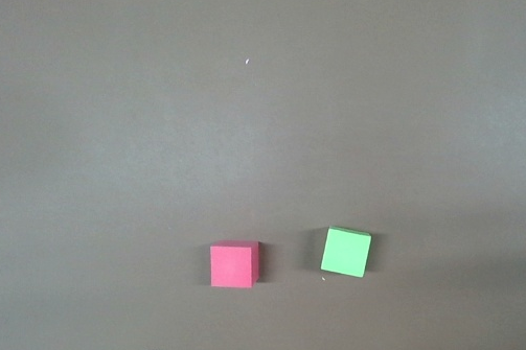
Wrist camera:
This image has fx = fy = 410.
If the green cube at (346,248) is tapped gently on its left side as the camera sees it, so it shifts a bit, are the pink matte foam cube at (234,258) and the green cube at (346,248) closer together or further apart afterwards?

further apart

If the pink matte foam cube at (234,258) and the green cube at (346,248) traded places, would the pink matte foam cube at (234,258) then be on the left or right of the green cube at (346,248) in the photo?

right

